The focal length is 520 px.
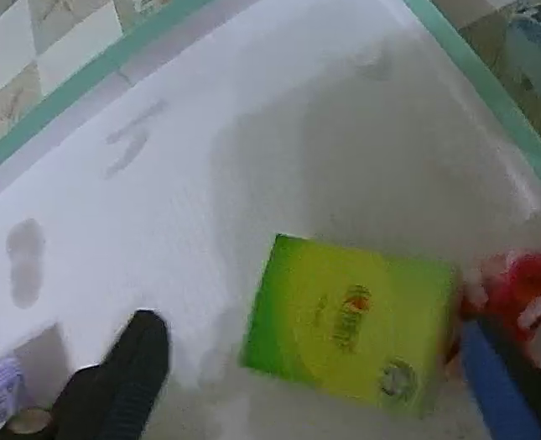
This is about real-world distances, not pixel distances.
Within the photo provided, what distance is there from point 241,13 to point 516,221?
15.4cm

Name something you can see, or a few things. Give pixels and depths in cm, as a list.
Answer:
- green tissue pack (349, 324): 15.9 cm

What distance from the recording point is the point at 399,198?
18.6 cm

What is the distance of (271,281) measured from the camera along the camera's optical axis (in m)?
0.17

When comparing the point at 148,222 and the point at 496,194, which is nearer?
the point at 496,194

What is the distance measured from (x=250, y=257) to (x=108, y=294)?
7.1 centimetres

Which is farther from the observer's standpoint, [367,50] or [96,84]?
[96,84]

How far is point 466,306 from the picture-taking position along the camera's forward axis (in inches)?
6.52

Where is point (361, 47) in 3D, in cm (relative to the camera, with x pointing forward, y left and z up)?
(20.5, -3.7, 7.2)

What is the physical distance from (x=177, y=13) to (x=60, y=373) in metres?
0.18

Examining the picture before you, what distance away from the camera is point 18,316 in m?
0.24

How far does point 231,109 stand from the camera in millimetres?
220

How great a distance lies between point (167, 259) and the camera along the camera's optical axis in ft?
0.71

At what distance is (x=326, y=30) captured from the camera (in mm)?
212

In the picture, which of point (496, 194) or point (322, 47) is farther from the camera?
point (322, 47)

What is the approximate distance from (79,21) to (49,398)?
8.22 inches

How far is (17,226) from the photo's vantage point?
0.26 m

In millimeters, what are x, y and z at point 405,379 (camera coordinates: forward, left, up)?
(148, -40, -49)
